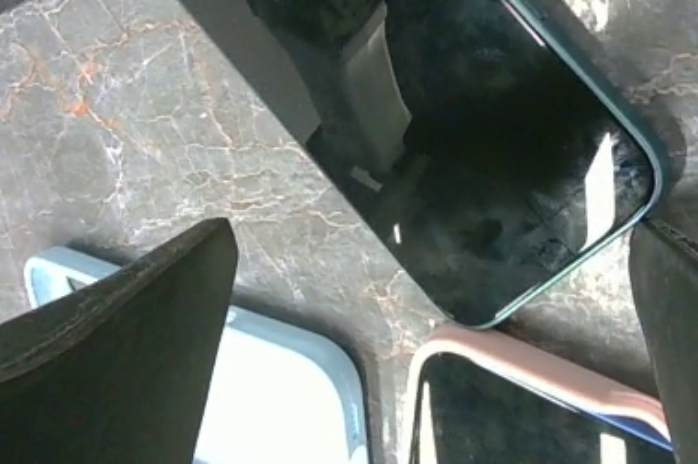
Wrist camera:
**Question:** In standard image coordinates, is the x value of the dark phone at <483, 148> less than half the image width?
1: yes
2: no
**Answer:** 2

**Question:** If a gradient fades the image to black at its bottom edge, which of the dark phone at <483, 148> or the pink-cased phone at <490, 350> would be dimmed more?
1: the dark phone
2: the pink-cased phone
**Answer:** 2

